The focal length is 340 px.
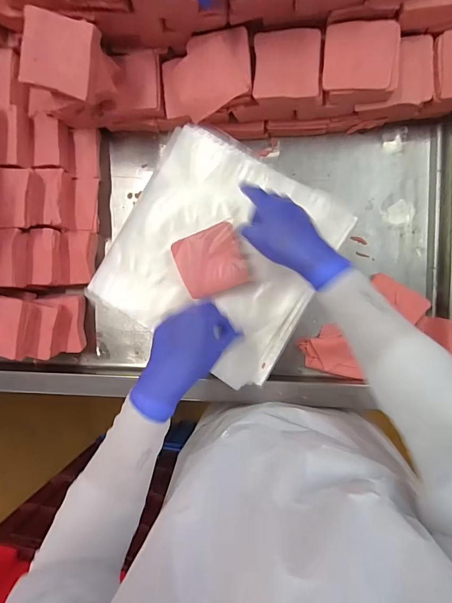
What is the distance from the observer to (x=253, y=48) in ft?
1.578

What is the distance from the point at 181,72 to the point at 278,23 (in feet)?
0.485

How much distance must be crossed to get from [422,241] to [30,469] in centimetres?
202.8

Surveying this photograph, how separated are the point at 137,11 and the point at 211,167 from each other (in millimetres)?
222

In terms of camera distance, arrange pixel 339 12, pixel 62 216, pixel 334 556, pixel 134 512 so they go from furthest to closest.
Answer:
pixel 62 216
pixel 339 12
pixel 134 512
pixel 334 556

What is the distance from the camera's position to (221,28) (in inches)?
19.05

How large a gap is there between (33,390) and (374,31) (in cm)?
192.6

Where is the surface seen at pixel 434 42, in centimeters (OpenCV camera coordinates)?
(28.7, -35.6, 47.4)

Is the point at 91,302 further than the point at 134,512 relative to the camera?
Yes

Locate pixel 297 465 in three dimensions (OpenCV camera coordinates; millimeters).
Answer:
(58, 134, 282)

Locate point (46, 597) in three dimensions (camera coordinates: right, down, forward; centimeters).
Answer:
(-15.0, 24.8, 28.9)

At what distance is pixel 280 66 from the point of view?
47.7 cm

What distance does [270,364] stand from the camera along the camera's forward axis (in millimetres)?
500

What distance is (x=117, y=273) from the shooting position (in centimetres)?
53.0

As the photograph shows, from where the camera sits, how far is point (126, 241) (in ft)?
1.731

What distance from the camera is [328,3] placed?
45.8 cm

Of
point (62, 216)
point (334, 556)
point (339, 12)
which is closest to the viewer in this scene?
point (334, 556)

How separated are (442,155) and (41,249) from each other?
0.633m

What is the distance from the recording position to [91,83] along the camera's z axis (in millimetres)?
467

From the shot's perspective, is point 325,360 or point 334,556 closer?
point 334,556

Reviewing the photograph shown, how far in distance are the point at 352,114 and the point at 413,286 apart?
278 millimetres

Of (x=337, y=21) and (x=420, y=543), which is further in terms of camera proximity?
(x=337, y=21)

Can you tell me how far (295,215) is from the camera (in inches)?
16.62
